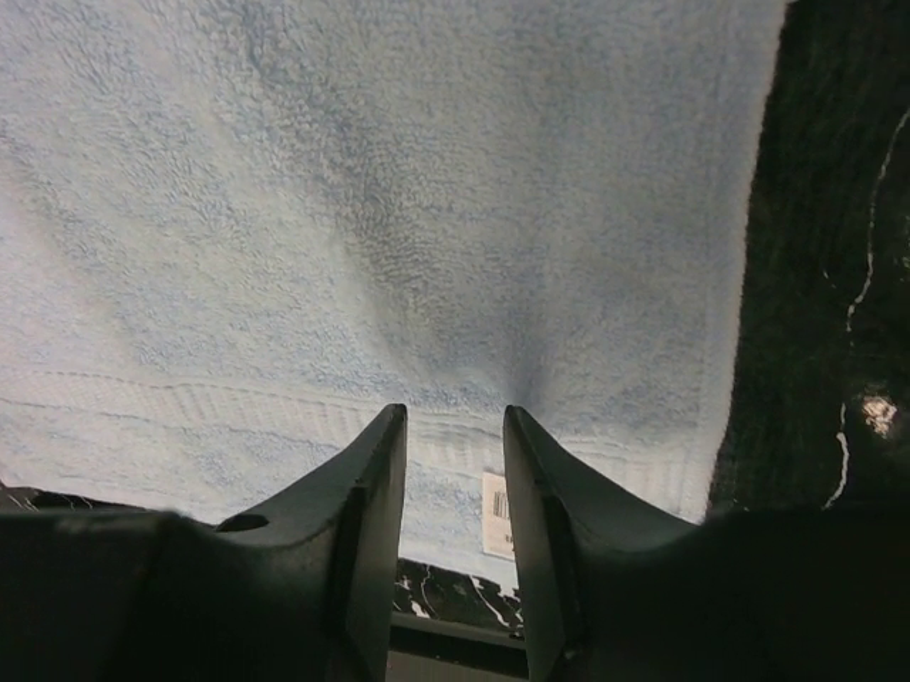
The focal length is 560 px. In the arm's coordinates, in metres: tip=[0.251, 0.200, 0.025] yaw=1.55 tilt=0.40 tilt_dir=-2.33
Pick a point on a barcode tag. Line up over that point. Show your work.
Barcode tag: pixel (498, 529)
Where the gripper would land: (473, 378)
Offset right in the picture ≈ 0.008 m
Offset up in the picture ≈ -0.070 m
Picture right, in the arm's axes = (cos(yaw), sin(yaw)) = (cos(1.55), sin(1.55)) = (0.021, 1.000)
Picture up, in the arm's axes = (-sin(yaw), cos(yaw)) = (-1.000, 0.021)
Move = offset right × picture right + offset up × picture up = 0.008 × (0.021, 1.000) + (-0.070) × (-1.000, 0.021) = (0.070, 0.007) m
Goal = tip + move = (0.251, 0.200) + (0.070, 0.007) = (0.321, 0.207) m
Length of the move = √(0.070² + 0.007²) = 0.070 m
Lined up to begin with (within 0.02 m)? 0.070 ≥ 0.02, so no
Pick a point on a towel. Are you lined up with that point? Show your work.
Towel: pixel (292, 216)
Where the gripper would land: (473, 378)
Offset right in the picture ≈ -0.050 m
Offset up in the picture ≈ 0.046 m
Picture right, in the arm's axes = (cos(yaw), sin(yaw)) = (cos(1.55), sin(1.55)) = (0.021, 1.000)
Picture up, in the arm's axes = (-sin(yaw), cos(yaw)) = (-1.000, 0.021)
Move = offset right × picture right + offset up × picture up = -0.050 × (0.021, 1.000) + 0.046 × (-1.000, 0.021) = (-0.047, -0.049) m
Goal = tip + move = (0.251, 0.200) + (-0.047, -0.049) = (0.204, 0.151) m
Length of the move = √((-0.047)² + (-0.049)²) = 0.068 m
Lined up (within 0.02 m)? 0.068 ≥ 0.02, so no
